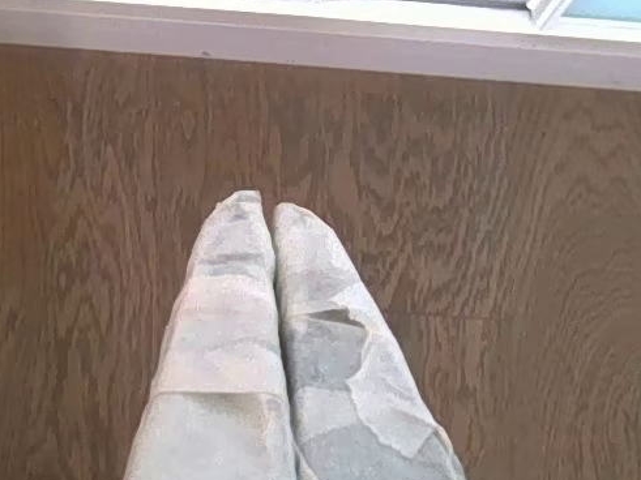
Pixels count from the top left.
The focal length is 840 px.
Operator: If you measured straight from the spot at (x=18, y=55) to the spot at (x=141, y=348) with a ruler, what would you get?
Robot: ~29.2 cm
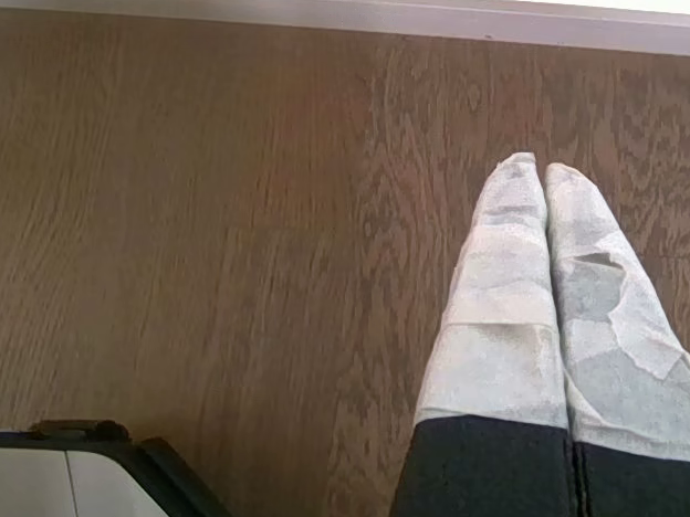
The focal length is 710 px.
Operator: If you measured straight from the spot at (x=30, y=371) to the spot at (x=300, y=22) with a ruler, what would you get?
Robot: ~44.0 cm
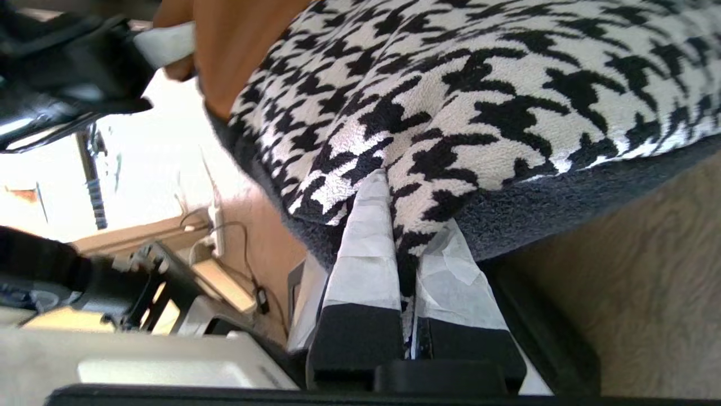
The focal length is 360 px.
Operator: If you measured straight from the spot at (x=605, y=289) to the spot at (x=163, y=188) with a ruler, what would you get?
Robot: ~189.0 cm
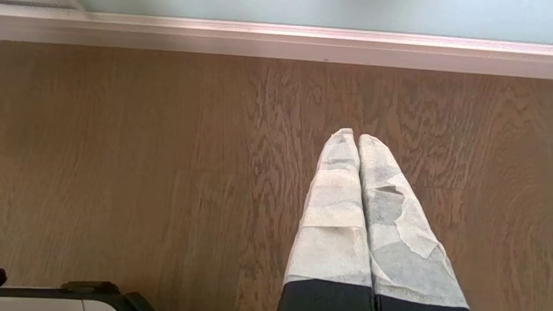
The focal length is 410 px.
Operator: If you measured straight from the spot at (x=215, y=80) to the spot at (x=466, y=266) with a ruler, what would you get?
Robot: ~55.2 cm
